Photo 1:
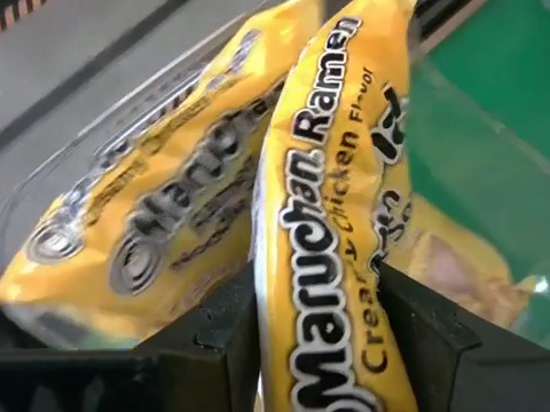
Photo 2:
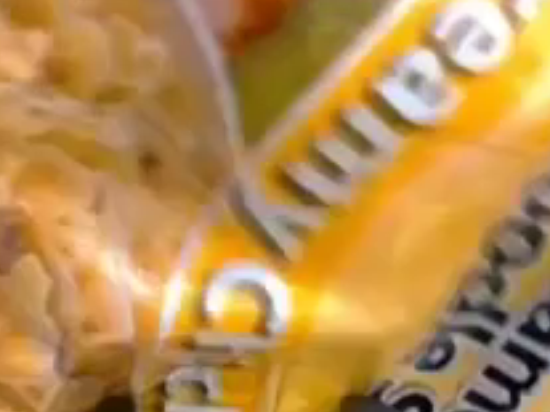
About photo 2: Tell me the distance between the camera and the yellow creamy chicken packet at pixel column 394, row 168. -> 0.084 metres
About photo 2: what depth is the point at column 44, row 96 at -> 0.082 metres
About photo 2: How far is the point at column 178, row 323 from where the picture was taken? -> 0.085 metres
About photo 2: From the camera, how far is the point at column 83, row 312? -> 0.082 metres
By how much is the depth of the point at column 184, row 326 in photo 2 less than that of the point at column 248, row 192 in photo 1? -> 0.062 metres
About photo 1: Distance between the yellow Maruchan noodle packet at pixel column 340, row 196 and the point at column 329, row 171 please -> 0.007 metres
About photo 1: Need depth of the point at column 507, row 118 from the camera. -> 0.231 metres
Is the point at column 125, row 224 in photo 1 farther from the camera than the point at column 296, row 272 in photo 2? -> Yes
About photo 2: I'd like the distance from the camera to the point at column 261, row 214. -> 0.085 metres
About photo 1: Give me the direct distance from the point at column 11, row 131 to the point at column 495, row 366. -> 1.629 metres
